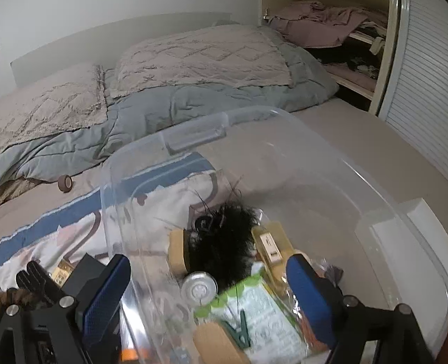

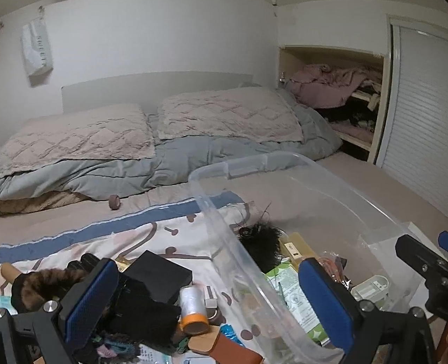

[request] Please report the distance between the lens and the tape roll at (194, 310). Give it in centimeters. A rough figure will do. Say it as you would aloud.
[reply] twenty-eight centimetres
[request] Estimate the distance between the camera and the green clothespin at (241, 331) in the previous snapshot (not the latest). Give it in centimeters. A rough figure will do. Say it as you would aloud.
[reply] twenty-one centimetres
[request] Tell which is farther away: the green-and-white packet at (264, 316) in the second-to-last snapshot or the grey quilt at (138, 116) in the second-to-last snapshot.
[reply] the grey quilt
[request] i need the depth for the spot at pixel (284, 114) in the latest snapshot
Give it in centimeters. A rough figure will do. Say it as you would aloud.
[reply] one hundred centimetres
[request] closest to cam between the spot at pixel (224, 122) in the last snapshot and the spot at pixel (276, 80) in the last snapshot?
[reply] the spot at pixel (224, 122) in the last snapshot
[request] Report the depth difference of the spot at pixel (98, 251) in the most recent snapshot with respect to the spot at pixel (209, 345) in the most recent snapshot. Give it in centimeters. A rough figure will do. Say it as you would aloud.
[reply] fifteen centimetres
